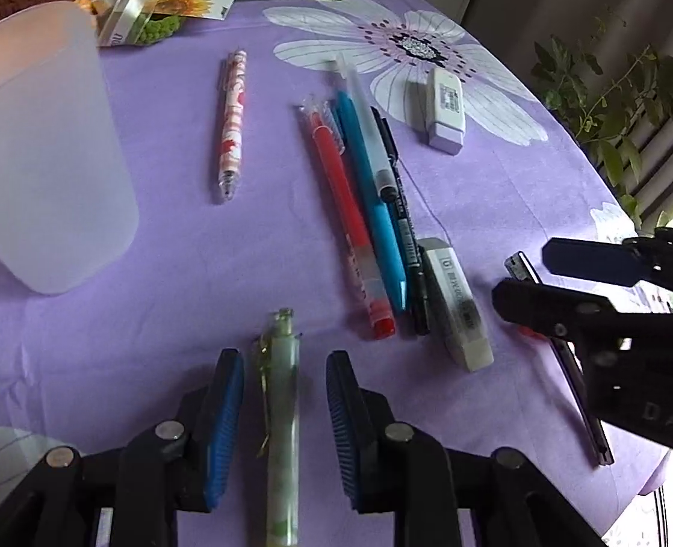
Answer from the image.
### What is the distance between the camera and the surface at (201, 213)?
15.4 centimetres

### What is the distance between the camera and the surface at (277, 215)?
16.2 centimetres

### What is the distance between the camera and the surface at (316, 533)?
10.5 centimetres

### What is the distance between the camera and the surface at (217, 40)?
22.6 centimetres

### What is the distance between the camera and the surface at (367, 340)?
14.3 centimetres

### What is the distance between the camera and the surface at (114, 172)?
11.1 centimetres

